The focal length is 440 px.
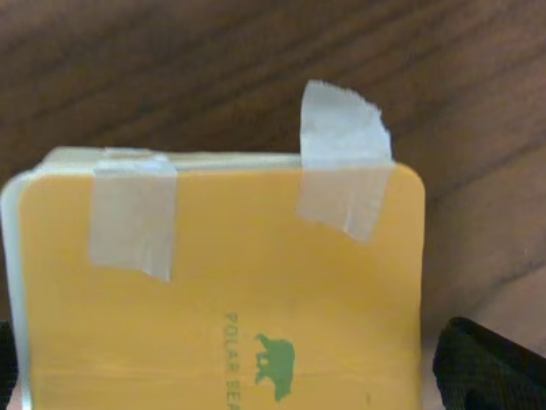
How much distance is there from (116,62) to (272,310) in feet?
0.209

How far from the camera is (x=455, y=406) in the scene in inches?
3.61

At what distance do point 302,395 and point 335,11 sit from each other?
8.2 cm

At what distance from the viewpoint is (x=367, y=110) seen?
0.102m

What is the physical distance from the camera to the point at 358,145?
9.2cm

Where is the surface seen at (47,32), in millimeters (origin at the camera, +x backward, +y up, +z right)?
(-93, 39, -51)

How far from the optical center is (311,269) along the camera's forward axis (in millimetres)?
86

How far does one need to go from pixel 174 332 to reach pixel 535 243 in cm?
8.6

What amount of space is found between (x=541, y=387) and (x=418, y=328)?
0.081 ft

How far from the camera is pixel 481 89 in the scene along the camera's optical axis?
0.106 meters

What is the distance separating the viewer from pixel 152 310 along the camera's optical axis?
8.3 centimetres

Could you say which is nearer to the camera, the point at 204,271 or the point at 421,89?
the point at 204,271

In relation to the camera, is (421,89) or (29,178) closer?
(29,178)

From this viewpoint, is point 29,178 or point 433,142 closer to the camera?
point 29,178

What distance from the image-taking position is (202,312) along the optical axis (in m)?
0.084

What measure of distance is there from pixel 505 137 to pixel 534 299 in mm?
39

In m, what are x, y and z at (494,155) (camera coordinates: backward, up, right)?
(-0.108, 0.012, 0.051)

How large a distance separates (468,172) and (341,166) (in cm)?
4.0

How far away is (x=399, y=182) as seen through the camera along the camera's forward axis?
3.38 inches

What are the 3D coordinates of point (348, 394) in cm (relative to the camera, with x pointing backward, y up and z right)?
(-9.0, -3.7, 1.4)

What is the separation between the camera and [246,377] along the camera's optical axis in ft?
0.284
